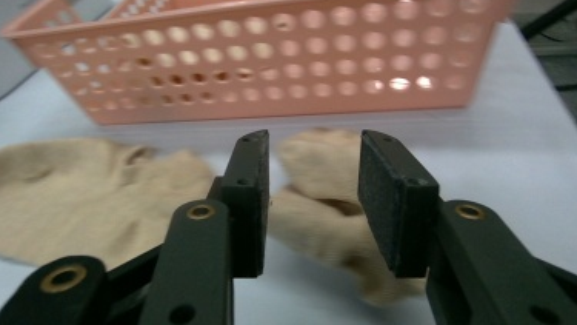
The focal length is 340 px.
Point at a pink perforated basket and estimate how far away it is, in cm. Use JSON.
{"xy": [279, 36], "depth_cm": 17.7}
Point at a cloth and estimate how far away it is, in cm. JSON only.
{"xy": [317, 219], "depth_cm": 12.1}
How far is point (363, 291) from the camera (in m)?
0.10
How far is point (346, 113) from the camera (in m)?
0.21
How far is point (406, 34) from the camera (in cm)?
16.8
